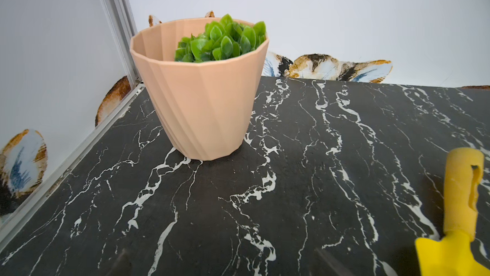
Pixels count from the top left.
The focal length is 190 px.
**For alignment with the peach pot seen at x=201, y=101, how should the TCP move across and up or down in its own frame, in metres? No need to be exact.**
left 0.02m, up 0.05m

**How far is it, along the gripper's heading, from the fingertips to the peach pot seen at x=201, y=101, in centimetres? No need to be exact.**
10cm

